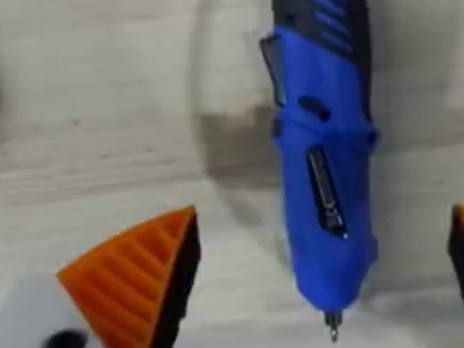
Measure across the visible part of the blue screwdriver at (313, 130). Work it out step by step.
True size ≈ 5.1 cm
Edge pixels: (274, 134), (374, 126)
Size in the image = √((374 − 274)² + (134 − 126)²) = 100 px
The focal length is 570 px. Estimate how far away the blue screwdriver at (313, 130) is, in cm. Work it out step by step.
Distance from the camera = focal length × true size ÷ size in the image = 570 × 5.1 ÷ 100 = 29.1 cm
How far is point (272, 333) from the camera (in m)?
0.360
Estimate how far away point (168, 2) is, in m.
0.300
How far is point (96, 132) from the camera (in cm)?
31.9
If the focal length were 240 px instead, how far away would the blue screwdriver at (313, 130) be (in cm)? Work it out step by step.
Distance from the camera = focal length × true size ÷ size in the image = 240 × 5.1 ÷ 100 = 12.2 cm
